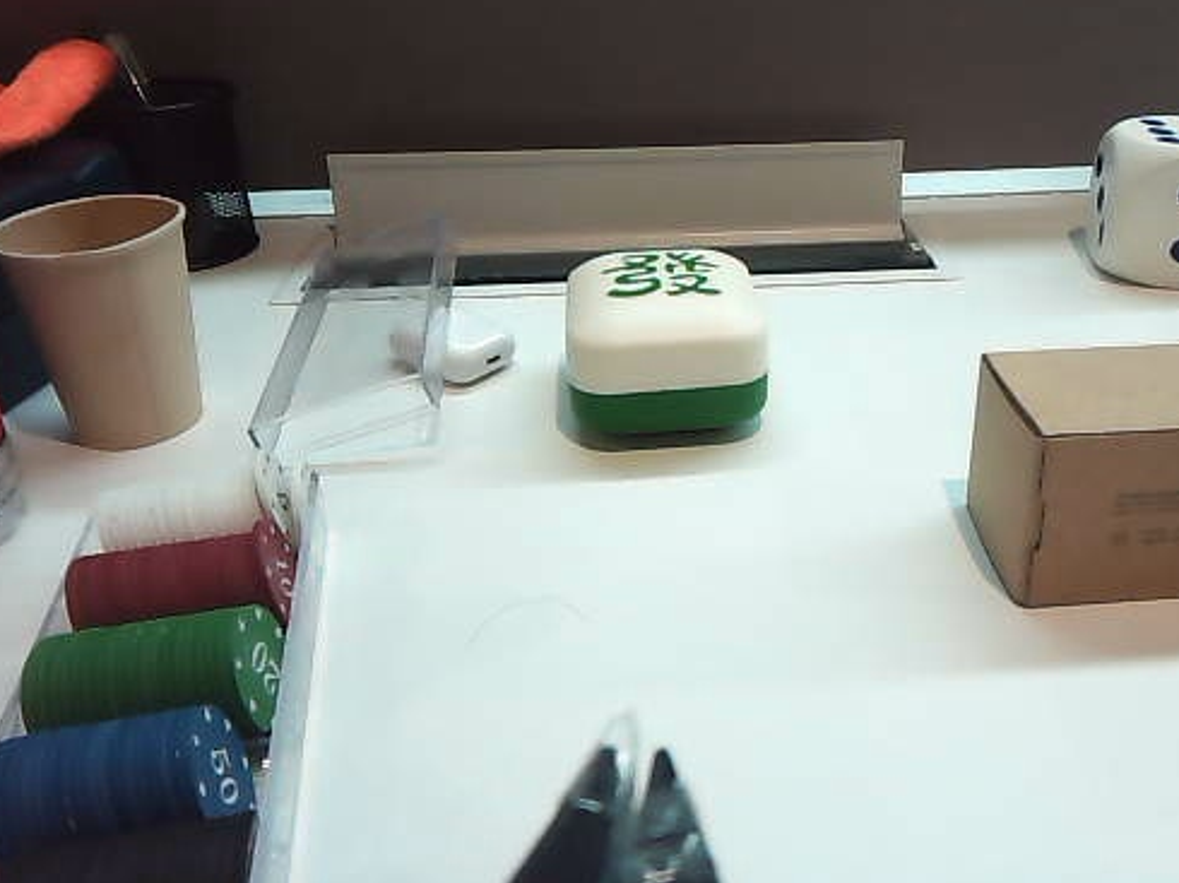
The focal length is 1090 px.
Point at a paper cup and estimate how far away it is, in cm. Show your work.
Pixel: (92, 263)
Edge pixels: (82, 200), (105, 447)
Size in the image = √((105 − 82)² + (447 − 200)²) = 248 px
Physical size ≈ 10.8 cm
Depth = focal length × physical size / size in the image = 1090 × 10.8 / 248 = 47.5 cm
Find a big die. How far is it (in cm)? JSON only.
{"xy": [1177, 186], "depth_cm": 60.6}
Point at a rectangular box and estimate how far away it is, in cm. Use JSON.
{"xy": [1139, 472], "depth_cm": 35.8}
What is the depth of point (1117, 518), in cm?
36.4
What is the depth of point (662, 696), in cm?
34.1
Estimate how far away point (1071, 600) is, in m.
0.376
